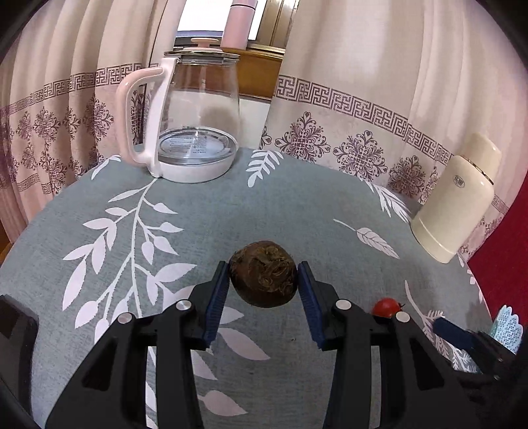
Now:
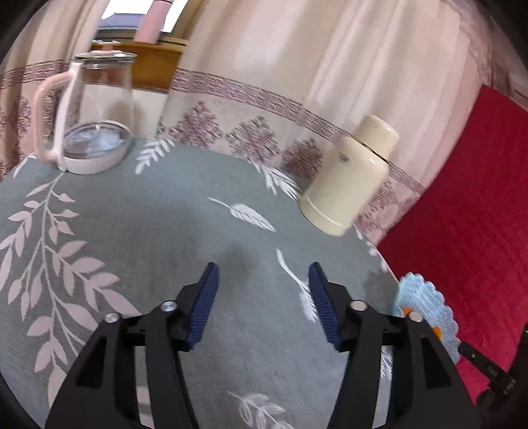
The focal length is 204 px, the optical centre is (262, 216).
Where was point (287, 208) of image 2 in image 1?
[402, 232]
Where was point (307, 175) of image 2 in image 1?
[410, 194]
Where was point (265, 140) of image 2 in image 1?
[373, 156]
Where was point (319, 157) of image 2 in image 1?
[422, 176]
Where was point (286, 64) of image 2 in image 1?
[387, 74]
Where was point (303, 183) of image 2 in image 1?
[411, 204]
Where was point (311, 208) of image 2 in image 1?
[424, 232]
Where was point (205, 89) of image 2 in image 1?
[310, 98]
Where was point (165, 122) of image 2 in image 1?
[271, 132]
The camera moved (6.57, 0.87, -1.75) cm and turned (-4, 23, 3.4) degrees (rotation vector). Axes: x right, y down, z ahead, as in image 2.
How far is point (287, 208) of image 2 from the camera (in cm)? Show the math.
Match in image 1: (402, 232)
Lens distortion: too large to triangulate
Estimated depth ≈ 39.8 cm
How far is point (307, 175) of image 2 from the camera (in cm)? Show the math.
Match in image 1: (410, 194)
Lens distortion: too large to triangulate
Estimated depth ≈ 62.1 cm
